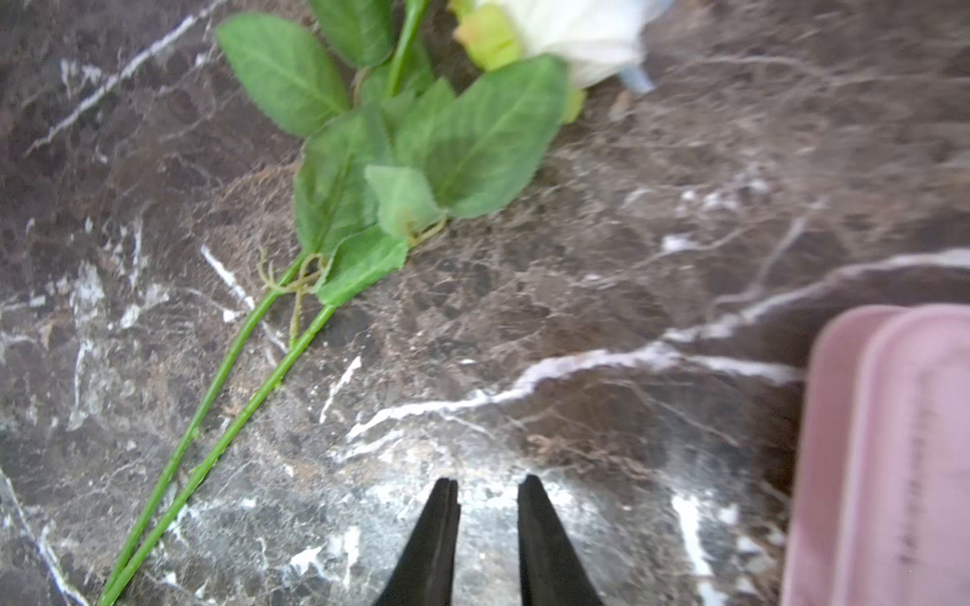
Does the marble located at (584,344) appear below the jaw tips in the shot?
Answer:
no
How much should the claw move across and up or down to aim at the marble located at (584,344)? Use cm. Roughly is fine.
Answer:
right 4 and up 1
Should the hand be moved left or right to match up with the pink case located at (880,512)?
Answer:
right
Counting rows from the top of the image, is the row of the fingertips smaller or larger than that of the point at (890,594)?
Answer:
smaller
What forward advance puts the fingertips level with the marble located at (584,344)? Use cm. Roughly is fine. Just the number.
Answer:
5
